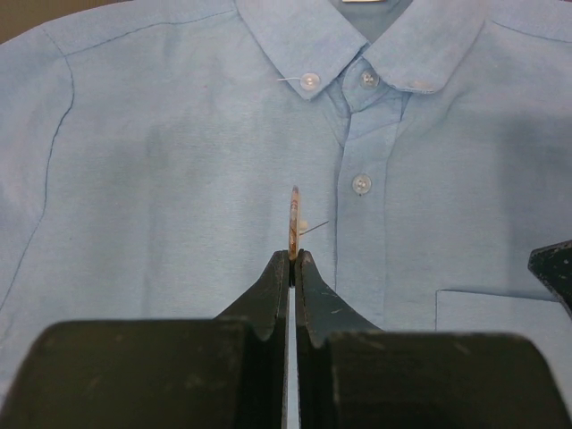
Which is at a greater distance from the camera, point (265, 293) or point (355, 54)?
point (355, 54)
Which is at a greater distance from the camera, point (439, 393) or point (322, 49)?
point (322, 49)
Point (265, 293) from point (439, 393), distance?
2.7 inches
